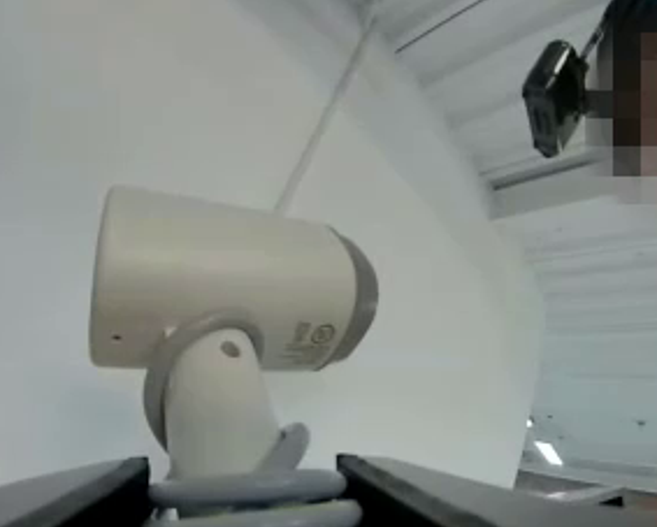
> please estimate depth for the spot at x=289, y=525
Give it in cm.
Roughly 7.9 cm from the viewpoint.
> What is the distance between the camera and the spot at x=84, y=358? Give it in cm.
About 46.9 cm.
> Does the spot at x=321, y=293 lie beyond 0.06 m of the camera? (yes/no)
Yes.
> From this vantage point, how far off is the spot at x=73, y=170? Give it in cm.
Approximately 50.6 cm.
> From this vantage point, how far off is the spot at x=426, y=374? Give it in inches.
Somewhere near 43.7 in.
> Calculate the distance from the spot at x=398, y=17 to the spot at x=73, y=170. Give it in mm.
That's roughly 1345 mm.
